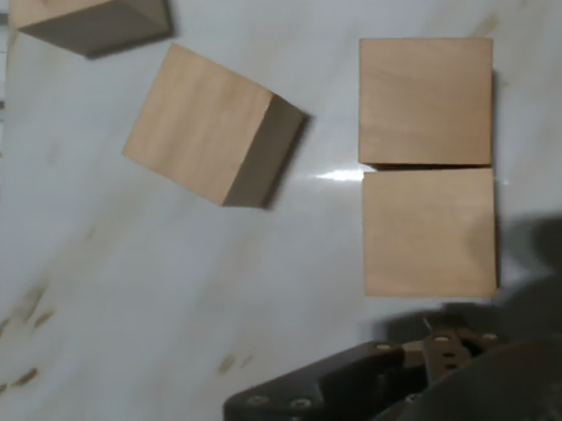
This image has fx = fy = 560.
Measured across, the block at pixel (424,74) comes to 0.049 m.
Edge to edge, the cube at pixel (215,125) spans 0.064 m.
